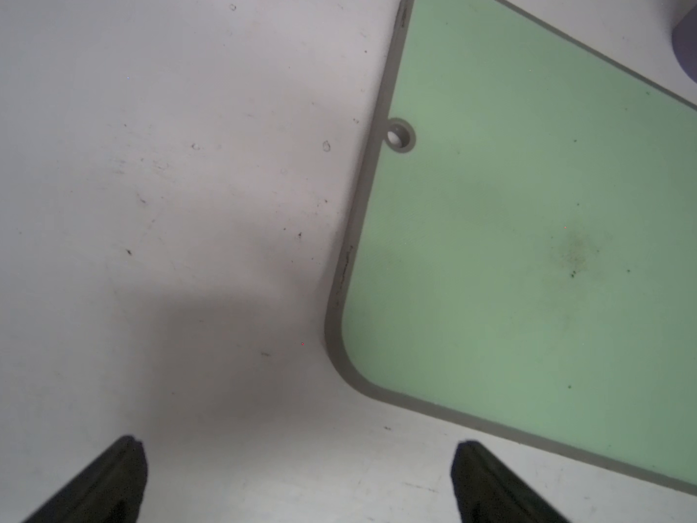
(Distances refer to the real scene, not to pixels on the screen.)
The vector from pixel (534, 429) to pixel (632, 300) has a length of 4 inches.
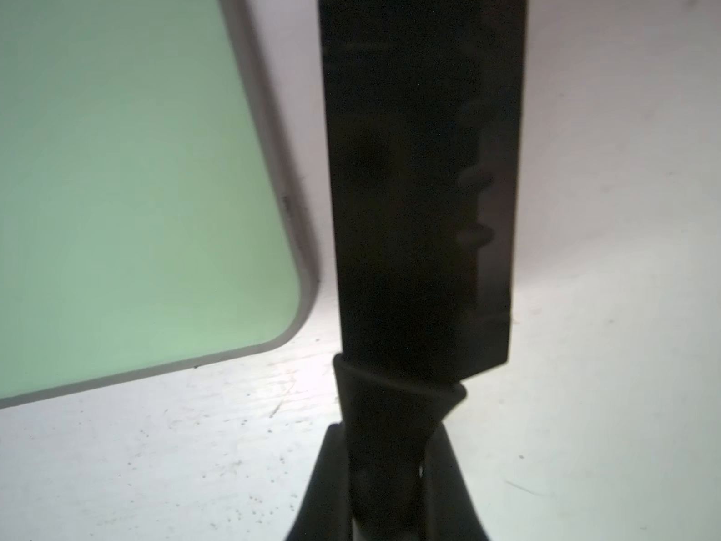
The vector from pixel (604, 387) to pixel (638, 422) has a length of 1 inch.
